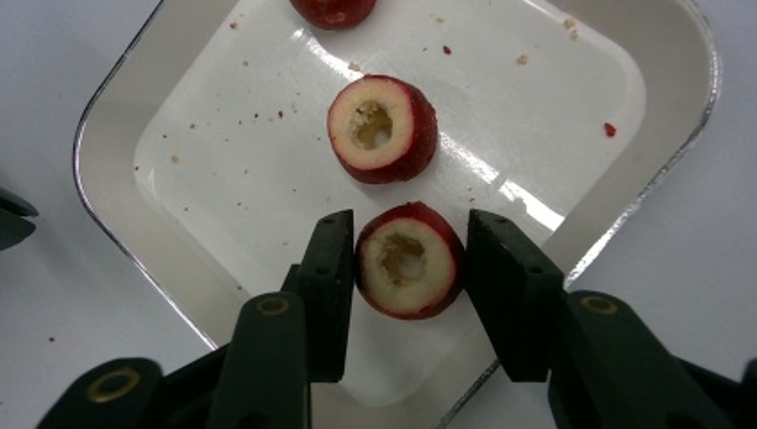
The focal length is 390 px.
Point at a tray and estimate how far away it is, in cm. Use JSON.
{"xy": [211, 176], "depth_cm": 13.7}
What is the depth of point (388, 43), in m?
0.125
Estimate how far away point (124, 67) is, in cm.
13.0
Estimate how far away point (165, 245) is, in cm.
13.4
